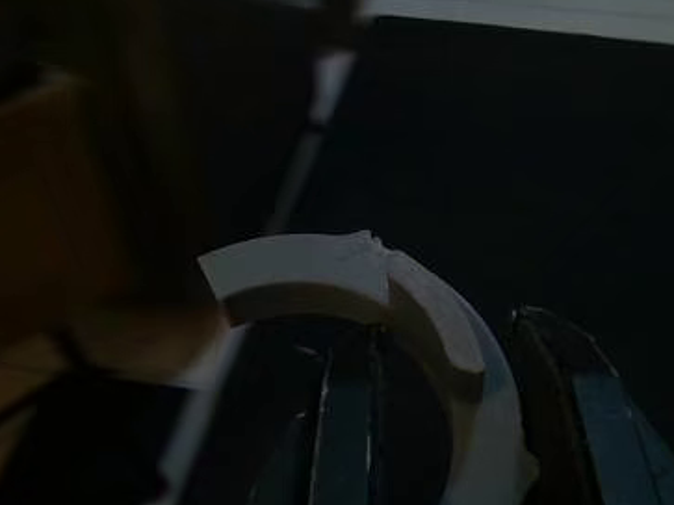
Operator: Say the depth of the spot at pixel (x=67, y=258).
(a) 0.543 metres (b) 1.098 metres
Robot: a
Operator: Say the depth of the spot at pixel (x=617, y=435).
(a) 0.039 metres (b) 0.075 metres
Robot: b
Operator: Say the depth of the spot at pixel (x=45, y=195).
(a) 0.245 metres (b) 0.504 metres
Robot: b
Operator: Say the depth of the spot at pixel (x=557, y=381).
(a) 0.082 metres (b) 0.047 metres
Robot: a
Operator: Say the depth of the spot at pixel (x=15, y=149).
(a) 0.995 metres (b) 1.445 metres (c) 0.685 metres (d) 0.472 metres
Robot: d
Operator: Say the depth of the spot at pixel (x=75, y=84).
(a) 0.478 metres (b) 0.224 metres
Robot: a
